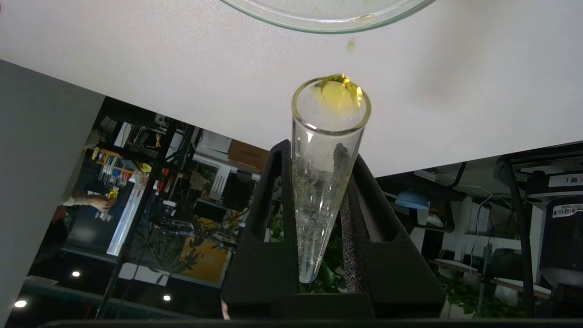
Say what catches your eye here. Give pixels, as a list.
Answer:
- beaker (325, 158)

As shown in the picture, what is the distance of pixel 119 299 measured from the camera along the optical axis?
9.708ft

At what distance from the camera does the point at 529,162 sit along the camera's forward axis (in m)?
0.248

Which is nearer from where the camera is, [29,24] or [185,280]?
[29,24]

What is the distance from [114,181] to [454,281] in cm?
296.3

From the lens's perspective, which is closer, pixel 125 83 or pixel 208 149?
pixel 125 83

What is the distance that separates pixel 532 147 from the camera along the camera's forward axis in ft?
0.699

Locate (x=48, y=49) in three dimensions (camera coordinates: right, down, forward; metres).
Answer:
(-0.267, -0.125, 0.323)

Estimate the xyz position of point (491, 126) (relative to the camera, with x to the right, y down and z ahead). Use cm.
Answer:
(14.0, -2.4, 20.1)

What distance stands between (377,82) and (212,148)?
8.685 ft

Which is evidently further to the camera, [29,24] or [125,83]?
[125,83]

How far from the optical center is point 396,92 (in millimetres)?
197

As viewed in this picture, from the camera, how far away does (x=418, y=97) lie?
19.4cm

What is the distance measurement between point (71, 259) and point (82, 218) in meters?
0.437

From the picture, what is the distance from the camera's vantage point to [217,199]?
9.442 ft

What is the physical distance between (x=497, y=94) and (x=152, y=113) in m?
1.937

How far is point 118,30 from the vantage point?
234mm

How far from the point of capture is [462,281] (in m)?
2.574
